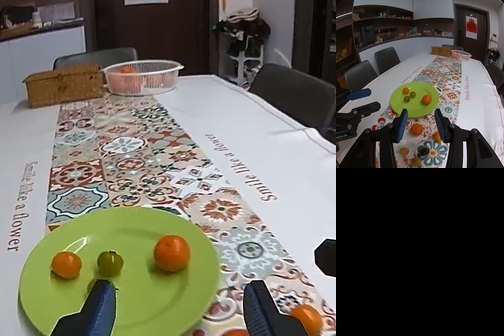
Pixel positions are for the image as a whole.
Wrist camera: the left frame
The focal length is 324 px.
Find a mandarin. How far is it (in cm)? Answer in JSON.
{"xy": [171, 253], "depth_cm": 33.6}
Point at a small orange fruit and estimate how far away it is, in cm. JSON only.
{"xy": [66, 264], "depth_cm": 33.2}
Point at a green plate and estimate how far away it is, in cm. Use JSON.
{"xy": [183, 301], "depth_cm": 30.8}
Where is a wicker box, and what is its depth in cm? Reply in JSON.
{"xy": [65, 88], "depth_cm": 93.5}
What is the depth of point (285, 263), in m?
0.364
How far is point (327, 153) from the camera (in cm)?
61.9
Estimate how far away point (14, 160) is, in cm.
62.2
